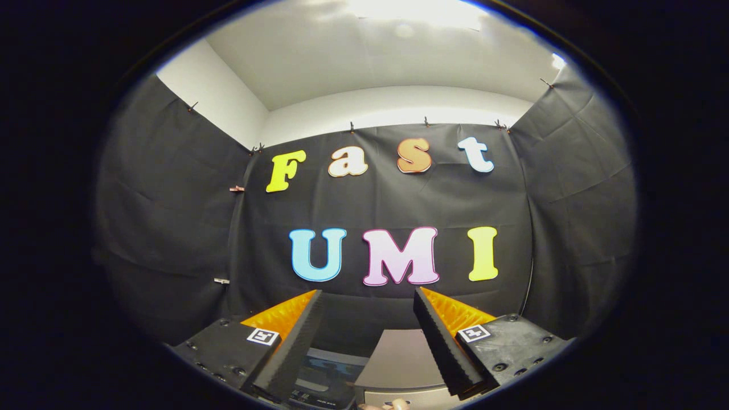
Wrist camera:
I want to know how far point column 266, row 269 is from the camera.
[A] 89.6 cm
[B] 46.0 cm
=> A
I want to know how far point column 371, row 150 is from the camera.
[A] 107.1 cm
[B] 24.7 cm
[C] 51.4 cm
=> A
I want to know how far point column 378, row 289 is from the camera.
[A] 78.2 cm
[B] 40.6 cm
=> A
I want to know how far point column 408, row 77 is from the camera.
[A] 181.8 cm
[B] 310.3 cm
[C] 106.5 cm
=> A
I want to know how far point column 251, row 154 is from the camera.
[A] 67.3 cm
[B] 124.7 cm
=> B
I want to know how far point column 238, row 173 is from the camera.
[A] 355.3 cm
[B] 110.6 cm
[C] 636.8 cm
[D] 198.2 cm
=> B
